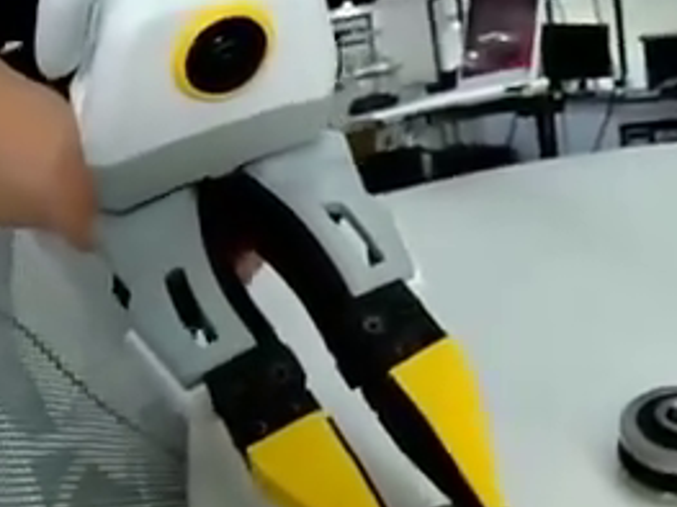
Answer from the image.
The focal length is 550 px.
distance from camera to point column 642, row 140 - 186.9 centimeters
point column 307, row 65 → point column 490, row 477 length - 10.9 centimeters
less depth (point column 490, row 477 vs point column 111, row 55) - point column 111, row 55
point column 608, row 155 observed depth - 69.1 centimeters
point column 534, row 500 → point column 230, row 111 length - 13.7 centimeters
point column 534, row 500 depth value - 14.4 centimeters
